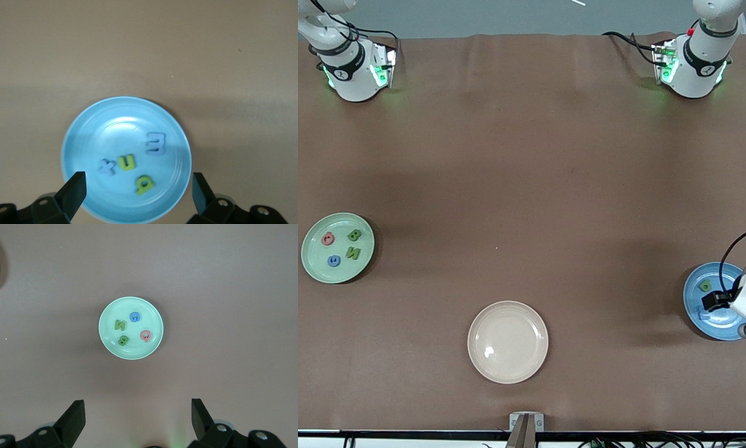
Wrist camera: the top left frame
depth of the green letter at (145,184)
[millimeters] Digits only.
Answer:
293
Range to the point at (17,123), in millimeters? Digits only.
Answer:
308
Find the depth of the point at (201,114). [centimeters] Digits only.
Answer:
28.5
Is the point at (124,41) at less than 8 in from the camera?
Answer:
no
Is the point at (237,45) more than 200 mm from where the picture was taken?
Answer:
yes
